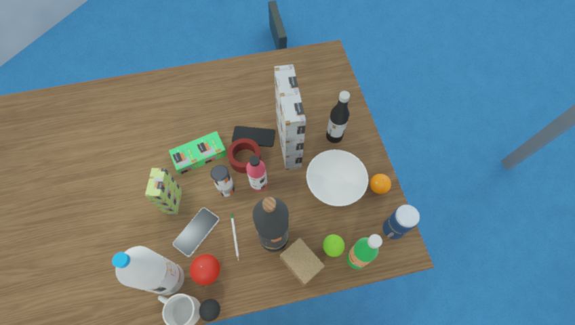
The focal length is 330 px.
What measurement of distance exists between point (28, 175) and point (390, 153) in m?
1.916

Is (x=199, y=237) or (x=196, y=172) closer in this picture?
(x=199, y=237)

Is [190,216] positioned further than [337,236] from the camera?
Yes

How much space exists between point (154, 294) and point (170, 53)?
7.061 feet

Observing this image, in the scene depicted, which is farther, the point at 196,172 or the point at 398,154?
the point at 398,154

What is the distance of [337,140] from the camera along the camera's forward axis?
113.0 centimetres

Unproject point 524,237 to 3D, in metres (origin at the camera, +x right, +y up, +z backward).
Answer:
(1.412, -0.450, -1.940)

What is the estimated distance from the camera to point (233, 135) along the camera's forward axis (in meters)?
1.150

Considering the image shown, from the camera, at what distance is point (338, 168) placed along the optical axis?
1090mm

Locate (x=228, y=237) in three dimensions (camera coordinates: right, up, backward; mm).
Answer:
(-179, -229, -996)

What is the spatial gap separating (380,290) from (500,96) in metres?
1.711

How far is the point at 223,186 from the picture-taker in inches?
38.39

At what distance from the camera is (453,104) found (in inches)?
93.55

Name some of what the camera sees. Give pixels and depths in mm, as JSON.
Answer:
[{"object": "phone", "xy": [196, 231], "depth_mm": 995}, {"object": "bottle", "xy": [256, 173], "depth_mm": 953}, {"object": "mug", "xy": [180, 309], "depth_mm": 902}]

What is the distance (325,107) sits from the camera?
121.5cm

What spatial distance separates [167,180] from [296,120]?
412mm

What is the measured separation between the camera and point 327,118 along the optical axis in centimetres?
119.3

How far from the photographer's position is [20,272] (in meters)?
0.948
